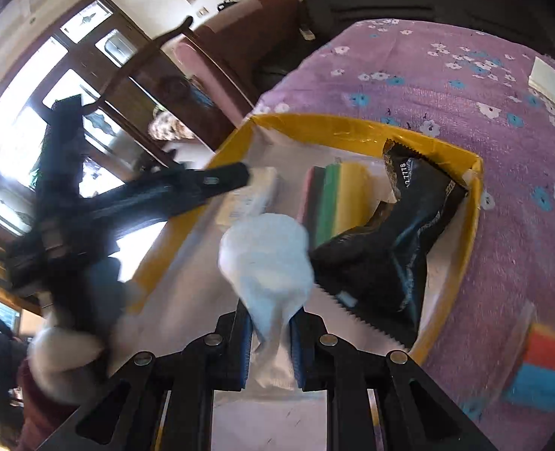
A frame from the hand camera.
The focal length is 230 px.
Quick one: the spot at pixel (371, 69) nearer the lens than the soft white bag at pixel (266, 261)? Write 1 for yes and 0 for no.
0

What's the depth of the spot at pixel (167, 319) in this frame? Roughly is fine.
around 20 centimeters

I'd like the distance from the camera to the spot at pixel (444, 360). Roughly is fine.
around 9 centimeters

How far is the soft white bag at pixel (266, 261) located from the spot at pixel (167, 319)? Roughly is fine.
around 15 centimeters

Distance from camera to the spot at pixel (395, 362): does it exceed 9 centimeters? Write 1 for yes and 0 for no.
0

